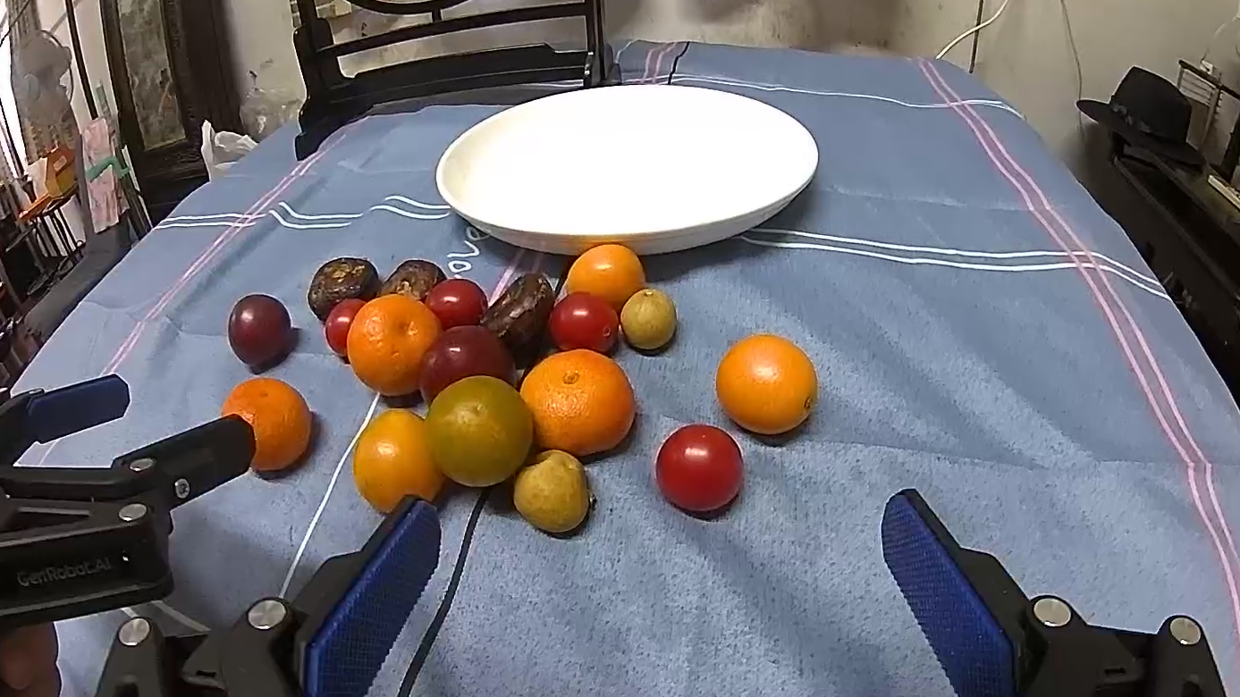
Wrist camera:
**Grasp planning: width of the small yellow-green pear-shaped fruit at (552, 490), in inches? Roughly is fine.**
Around 1 in across.

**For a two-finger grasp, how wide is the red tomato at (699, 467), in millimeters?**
Just about 30 mm.

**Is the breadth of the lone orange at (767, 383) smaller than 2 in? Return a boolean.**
true

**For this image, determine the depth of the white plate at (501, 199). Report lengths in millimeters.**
353 mm from the camera.

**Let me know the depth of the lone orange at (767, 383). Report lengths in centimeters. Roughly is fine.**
20 cm.

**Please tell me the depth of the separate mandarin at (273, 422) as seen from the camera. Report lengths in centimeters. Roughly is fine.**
I'd estimate 19 cm.

